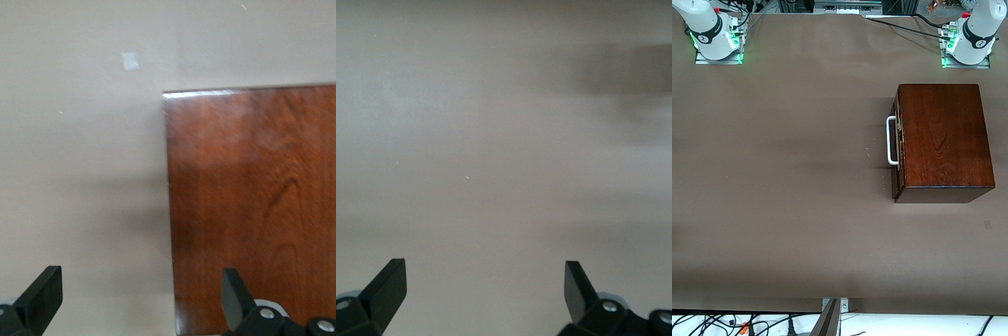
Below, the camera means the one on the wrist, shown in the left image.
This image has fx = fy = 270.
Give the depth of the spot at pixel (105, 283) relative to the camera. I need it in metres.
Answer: About 0.594 m.
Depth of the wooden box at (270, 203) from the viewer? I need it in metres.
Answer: About 0.346 m.
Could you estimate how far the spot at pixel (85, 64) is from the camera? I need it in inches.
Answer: About 19.7 in.
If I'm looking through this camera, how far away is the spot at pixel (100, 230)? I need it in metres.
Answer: About 0.568 m.
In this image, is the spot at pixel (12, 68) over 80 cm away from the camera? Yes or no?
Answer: No.
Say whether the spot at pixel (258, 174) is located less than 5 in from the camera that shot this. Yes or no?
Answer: No.
